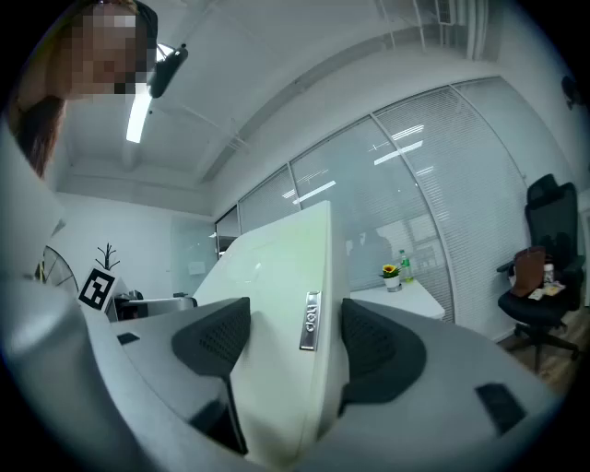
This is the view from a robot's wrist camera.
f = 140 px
From where the picture was taken, the panel seen at 276,276 is about 11.7 cm away.
Of the spot at pixel 241,147 and the spot at pixel 168,240, the more distant from the viewpoint is the spot at pixel 241,147.
Compared with the spot at pixel 304,244, the spot at pixel 360,262 is farther from the lens by 95.6 cm.
The distance between the camera and the spot at pixel 410,261 comes out to 86.3 cm.
The spot at pixel 410,261 and the panel seen at 276,276 are 115.8 cm apart.
The distance from the camera to the spot at pixel 343,186 is 121.4 cm.
